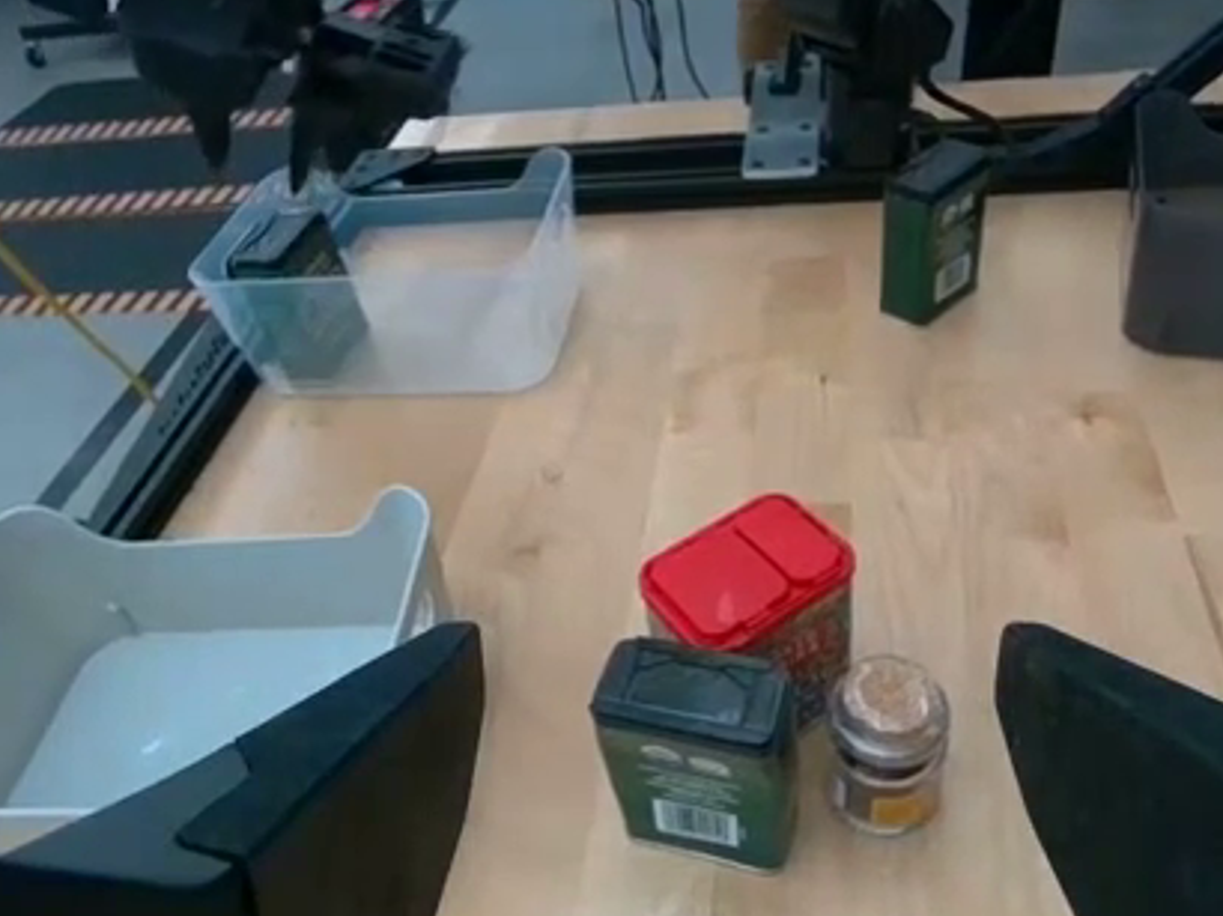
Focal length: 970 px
Is the round jar located at column 890, row 720 too wide to fit between gripper fingers that open to 80 mm?
[A] No [B] Yes
Answer: [A]
From the red-capped paprika tin located at column 750, row 586, in which camera directions and by how much does the round jar located at column 890, row 720 lie? Left/right, up/down, forward/back please.
[A] left: 42 mm, up: 40 mm, back: 17 mm [B] left: 42 mm, down: 40 mm, back: 17 mm [C] right: 42 mm, up: 40 mm, back: 17 mm [D] right: 42 mm, down: 40 mm, back: 17 mm
Answer: [D]
